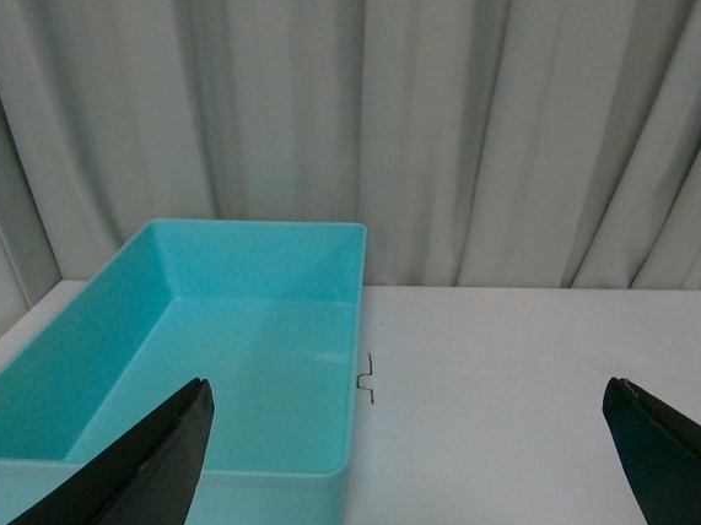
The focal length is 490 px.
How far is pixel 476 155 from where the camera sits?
1.752 ft

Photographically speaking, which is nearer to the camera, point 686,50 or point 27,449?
point 27,449

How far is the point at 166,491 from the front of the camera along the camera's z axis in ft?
0.263

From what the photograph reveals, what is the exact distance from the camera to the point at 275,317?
0.557 metres

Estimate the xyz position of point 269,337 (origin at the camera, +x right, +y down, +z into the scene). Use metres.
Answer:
(-0.087, 0.081, 0.524)

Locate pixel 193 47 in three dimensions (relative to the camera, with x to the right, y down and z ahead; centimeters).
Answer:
(-15.4, -21.1, 48.6)

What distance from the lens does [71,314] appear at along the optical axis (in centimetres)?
40.6

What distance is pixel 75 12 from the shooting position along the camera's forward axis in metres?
0.476

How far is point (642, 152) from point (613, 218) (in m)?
0.081

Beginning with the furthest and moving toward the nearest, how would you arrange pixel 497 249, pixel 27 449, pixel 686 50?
pixel 497 249 > pixel 686 50 > pixel 27 449

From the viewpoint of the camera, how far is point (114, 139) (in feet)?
1.775

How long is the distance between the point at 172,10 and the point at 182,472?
0.478 m

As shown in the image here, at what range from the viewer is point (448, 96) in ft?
1.618

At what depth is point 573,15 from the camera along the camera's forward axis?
439 millimetres

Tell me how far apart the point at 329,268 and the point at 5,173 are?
1.210ft

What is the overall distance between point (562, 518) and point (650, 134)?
384 millimetres

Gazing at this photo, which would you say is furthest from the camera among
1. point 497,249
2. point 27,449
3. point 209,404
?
point 497,249

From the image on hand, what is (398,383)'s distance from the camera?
466 millimetres

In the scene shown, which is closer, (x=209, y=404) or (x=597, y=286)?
(x=209, y=404)

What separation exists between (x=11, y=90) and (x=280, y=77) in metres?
0.278

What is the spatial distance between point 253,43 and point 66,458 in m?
0.398

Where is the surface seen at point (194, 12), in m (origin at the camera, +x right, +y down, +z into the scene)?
(-0.149, -0.238, 0.475)

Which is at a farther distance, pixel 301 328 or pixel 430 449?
pixel 301 328
